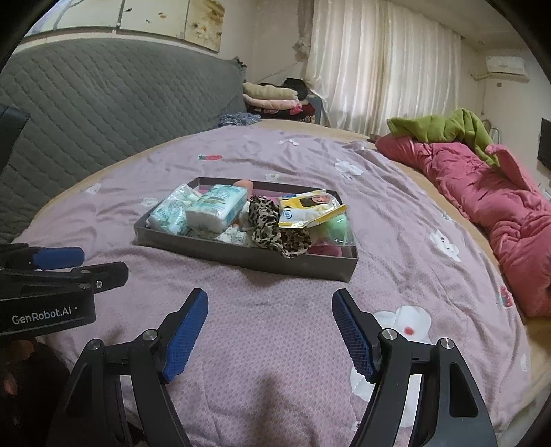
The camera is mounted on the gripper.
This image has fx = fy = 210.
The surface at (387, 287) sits 241 mm from the camera.
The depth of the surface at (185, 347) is 78 mm.
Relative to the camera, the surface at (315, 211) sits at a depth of 230 mm.
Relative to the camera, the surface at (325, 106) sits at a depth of 2341 mm.
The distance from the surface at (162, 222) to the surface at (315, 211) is 192 mm.
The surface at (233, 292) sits 227 mm from the camera.
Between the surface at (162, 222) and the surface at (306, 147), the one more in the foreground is the surface at (162, 222).
